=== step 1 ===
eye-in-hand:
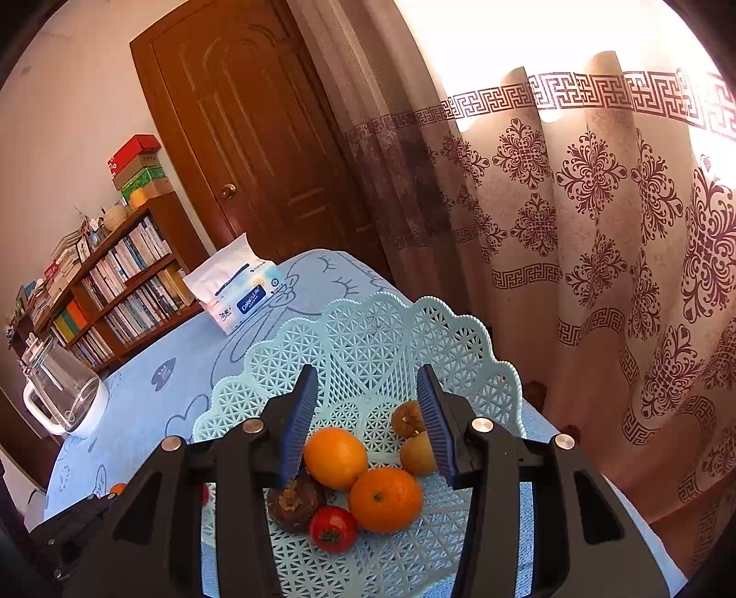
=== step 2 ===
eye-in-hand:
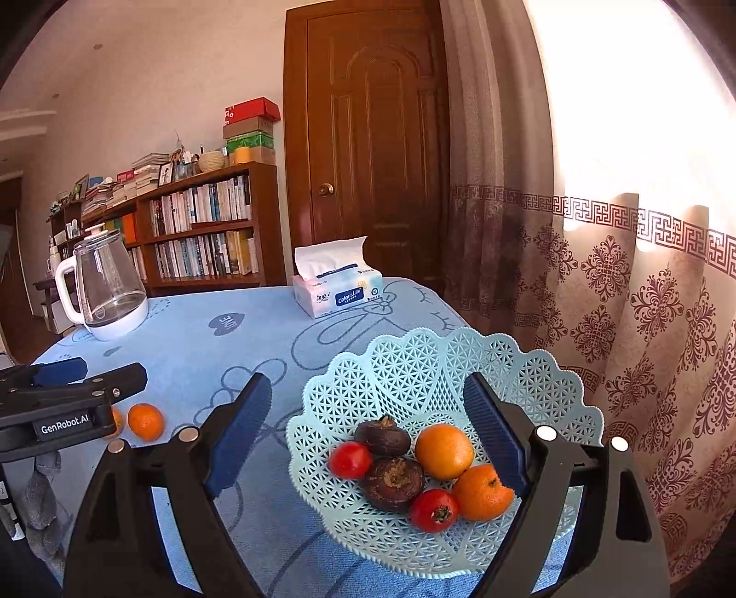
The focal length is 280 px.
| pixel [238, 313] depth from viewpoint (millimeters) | 445 |
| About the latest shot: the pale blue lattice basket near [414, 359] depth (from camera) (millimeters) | 257 |
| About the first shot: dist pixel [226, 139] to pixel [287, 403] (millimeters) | 1348 |
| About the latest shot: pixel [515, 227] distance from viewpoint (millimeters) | 814 |
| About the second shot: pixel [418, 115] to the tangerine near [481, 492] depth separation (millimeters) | 984 |
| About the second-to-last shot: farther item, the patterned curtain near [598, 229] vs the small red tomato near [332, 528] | patterned curtain |
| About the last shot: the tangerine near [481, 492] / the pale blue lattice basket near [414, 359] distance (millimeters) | 145 |
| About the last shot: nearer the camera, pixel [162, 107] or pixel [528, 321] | pixel [528, 321] |
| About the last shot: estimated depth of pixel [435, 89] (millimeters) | 1042 |
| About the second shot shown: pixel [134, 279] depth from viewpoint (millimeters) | 403 |
